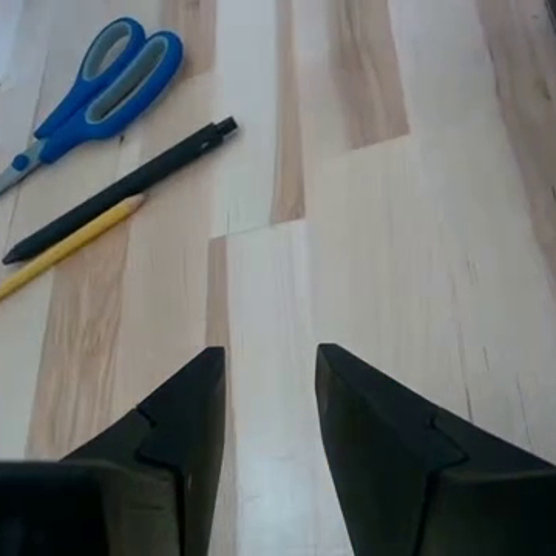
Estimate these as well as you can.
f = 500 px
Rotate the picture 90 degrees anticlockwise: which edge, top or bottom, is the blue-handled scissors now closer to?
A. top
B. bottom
B. bottom

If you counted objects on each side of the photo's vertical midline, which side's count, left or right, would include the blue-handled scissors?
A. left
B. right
A. left

